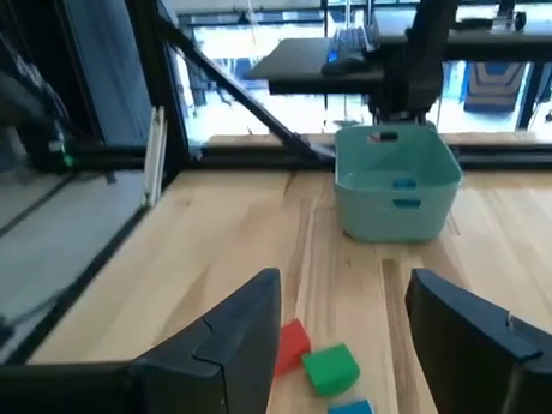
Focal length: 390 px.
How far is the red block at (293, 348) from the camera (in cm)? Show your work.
Physical size ≈ 4.1 cm
Opposite edges: (290, 371), (298, 320)
Size in the image = √((298 - 290)² + (371 - 320)²) = 52 px
Distance from the camera = focal length × physical size / size in the image = 390 × 4.1 / 52 = 30.7 cm
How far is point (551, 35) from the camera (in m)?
0.85
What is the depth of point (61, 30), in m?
2.10
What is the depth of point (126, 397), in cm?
3.6
